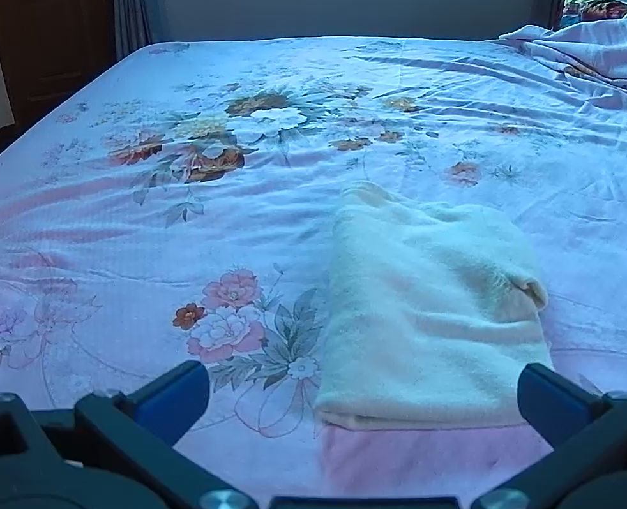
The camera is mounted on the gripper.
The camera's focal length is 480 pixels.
Seen from the camera, the point at (21, 442) lies at a depth of 7 cm.
The point at (29, 136) is farther from the camera than the point at (316, 406) by 53 cm.
Between the point at (569, 259) and the point at (191, 497), the lens is nearest to the point at (191, 497).
Along the camera's viewing axis, the point at (540, 471) is 6 cm out.
A straight line from the point at (191, 497) to the point at (569, 259) would be 49 cm long.
